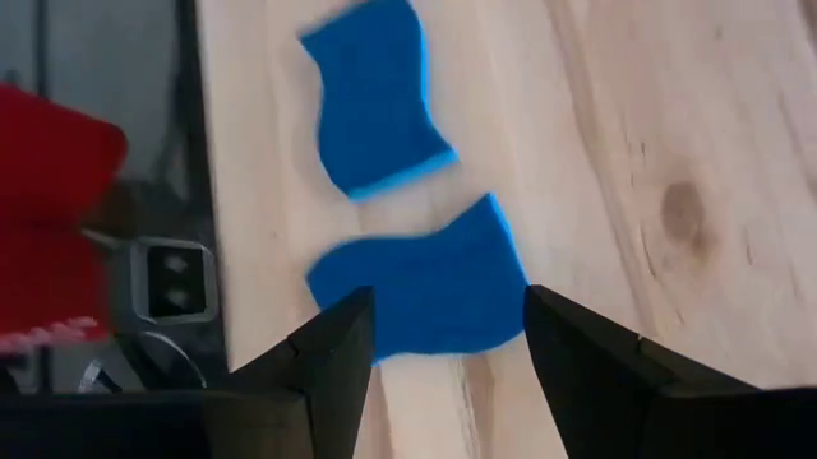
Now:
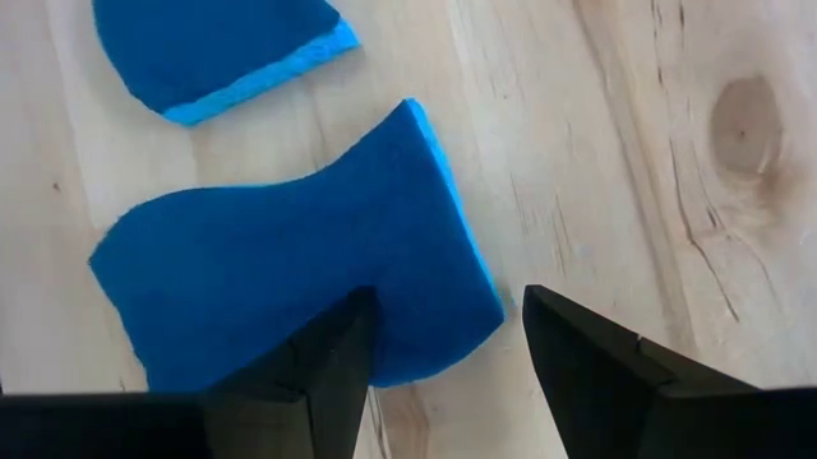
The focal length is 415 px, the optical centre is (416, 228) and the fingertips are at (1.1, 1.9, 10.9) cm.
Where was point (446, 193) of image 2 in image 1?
[510, 247]
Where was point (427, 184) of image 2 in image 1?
[498, 240]
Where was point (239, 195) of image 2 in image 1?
[392, 243]
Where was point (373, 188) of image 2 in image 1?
[468, 241]
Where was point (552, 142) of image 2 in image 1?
[569, 217]
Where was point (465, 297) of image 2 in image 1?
[515, 306]
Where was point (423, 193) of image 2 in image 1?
[496, 245]
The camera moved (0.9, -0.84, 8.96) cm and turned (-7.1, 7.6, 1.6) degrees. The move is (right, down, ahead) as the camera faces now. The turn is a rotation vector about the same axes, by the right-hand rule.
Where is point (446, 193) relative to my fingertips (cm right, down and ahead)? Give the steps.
In image 1: (510, 247)
Lens distortion: small
With the camera's turn undone = (510, 247) rotated by (7.1, -7.6, -1.6) degrees = (453, 194)
Shift in x = 453 - 446 = 7 px, too small to triangulate
Depth by eye ≈ 10.5 cm
Right of the camera = (x - centre x) · depth / focal length = (446 - 416) · 10.5 / 415 = 0.8 cm
Down from the camera = (y - centre y) · depth / focal length = (193 - 228) · 10.5 / 415 = -0.9 cm
Offset = (right, down, depth) - fingertips = (0.8, -0.9, 10.5) - (1.1, 1.9, 10.9) = (-0.3, -2.8, -0.4) cm
If I closed now, would that point be between the fingertips? no
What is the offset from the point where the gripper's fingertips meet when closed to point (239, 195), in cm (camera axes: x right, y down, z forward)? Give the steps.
In image 1: (392, 243)
Lens distortion: small
With the camera's turn undone = (392, 243) rotated by (7.1, -7.6, -1.6) degrees = (335, 193)
Shift in x = 335 - 239 = 96 px
Pixels from centre = 335 - 416 = -81 px
Depth = (focal length · move right - pixels from centre · move ahead) / shift = (415 · 0.9 - (-81) · 8.96) / 96 = (373.5 - (-725.76)) / 96 = 1099.26 / 96 = 11.5 cm
Right of the camera = (x - centre x) · depth / focal length = (239 - 416) · 11.5 / 415 = -4.9 cm
Down from the camera = (y - centre y) · depth / focal length = (195 - 228) · 11.5 / 415 = -0.9 cm
Offset = (right, down, depth) - fingertips = (-4.9, -0.9, 11.5) - (1.1, 1.9, 10.9) = (-6.0, -2.8, 0.6) cm
If I closed now, would that point be between the fingertips? no
